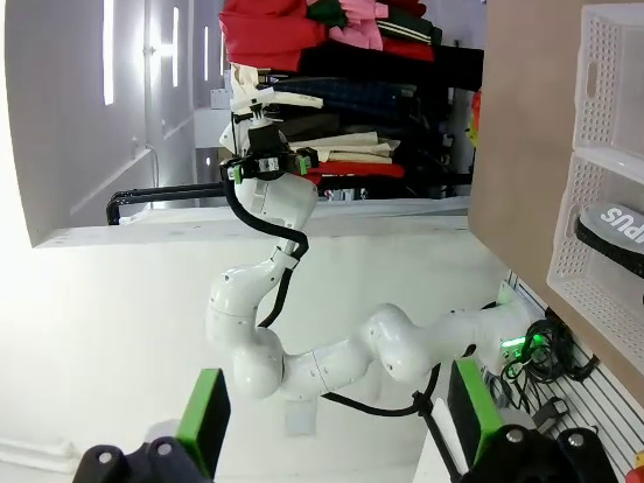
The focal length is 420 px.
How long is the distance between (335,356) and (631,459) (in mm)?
673

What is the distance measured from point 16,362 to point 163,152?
251.5 cm

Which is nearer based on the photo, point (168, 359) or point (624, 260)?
point (624, 260)

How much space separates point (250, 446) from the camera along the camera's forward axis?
2.297 meters

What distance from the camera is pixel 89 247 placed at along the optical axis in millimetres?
1789

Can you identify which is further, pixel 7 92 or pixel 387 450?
pixel 387 450

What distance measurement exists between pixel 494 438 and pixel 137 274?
1.999 m

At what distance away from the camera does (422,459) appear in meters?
1.368

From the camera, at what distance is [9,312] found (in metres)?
1.858

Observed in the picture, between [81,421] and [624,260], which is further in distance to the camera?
[81,421]

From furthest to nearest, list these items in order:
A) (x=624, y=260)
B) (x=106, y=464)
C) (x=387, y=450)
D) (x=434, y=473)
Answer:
1. (x=387, y=450)
2. (x=434, y=473)
3. (x=624, y=260)
4. (x=106, y=464)

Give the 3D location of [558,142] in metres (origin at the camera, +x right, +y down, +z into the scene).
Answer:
(0.408, -0.174, 0.643)

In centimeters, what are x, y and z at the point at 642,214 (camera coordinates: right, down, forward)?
(43.7, -4.0, 46.1)

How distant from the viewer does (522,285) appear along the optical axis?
0.996 meters

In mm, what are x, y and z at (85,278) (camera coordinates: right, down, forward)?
(-1152, 173, 1840)

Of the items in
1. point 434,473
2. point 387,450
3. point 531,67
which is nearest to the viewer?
point 531,67

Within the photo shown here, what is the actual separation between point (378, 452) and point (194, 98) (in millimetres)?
4494

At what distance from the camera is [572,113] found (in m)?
0.596

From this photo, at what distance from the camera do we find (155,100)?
3626 millimetres

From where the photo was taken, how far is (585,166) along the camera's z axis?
51.9 cm

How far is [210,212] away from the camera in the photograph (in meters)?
2.270

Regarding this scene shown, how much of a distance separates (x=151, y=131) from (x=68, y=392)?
2381 mm

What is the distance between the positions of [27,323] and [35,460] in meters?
1.160
